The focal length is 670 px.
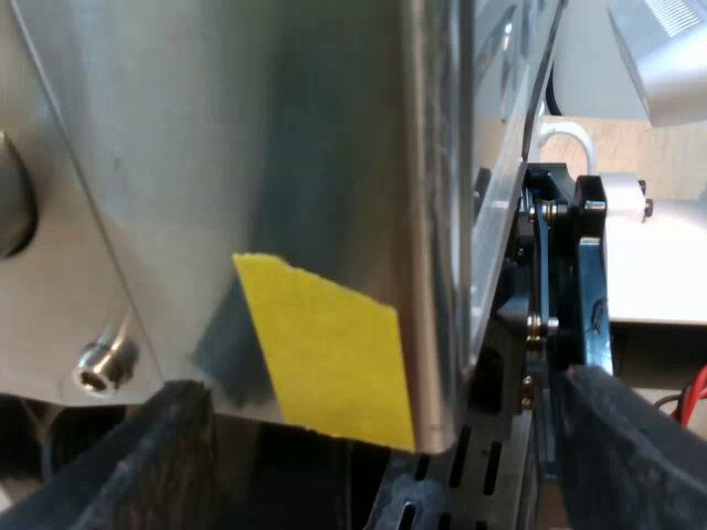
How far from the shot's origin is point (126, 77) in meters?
0.083

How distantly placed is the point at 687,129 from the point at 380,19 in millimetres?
654

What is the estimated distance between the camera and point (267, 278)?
92 mm

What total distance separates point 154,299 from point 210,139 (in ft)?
0.102

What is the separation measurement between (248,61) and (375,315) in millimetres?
35

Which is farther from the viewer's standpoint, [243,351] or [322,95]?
[243,351]

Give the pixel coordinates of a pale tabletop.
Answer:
(663, 276)

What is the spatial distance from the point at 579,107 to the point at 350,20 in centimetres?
74.0

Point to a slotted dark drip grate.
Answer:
(442, 486)

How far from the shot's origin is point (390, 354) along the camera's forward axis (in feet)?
0.302

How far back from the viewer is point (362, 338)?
0.301 ft

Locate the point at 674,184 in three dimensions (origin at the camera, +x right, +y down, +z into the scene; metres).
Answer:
(0.261, -0.081, 0.564)

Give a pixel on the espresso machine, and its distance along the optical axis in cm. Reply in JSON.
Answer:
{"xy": [221, 144], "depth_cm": 8.4}

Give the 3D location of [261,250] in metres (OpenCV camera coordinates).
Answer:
(-0.014, -0.004, 0.091)

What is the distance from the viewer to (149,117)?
86 mm

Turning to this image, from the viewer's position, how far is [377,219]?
0.267 ft

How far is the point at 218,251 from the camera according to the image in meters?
0.094

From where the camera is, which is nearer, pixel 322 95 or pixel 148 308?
pixel 322 95

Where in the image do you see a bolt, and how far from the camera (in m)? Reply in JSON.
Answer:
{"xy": [102, 364], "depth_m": 0.110}

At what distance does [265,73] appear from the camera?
0.076 m

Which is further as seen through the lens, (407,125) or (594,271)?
(594,271)
